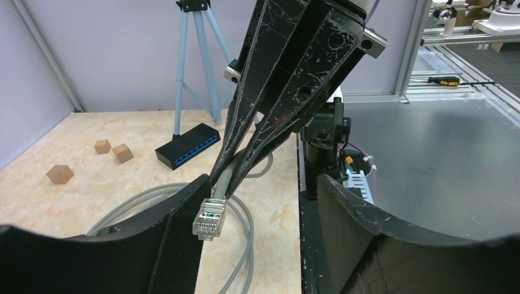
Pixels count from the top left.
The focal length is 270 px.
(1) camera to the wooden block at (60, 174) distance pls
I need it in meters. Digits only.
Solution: 0.570
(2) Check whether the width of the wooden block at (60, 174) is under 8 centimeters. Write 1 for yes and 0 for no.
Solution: 1
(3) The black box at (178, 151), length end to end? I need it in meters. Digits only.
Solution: 0.143
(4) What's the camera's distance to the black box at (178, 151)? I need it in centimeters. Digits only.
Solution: 60.4
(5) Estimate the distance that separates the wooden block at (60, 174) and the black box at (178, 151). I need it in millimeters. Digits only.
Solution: 254
